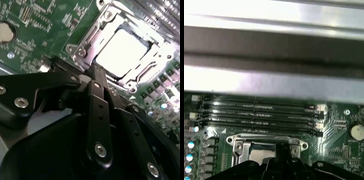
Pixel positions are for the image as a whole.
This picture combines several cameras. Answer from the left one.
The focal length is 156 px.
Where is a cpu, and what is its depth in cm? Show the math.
Location: (121, 50)
Endpoints: (109, 71), (135, 38)
Size in pixels = √((135 - 109)² + (71 - 38)²) = 42 px
Physical size ≈ 4.4 cm
Depth = focal length · physical size / size in pixels = 156 · 4.4 / 42 = 16.3 cm
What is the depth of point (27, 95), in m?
0.080
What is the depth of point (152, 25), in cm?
15.2
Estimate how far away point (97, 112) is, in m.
0.087
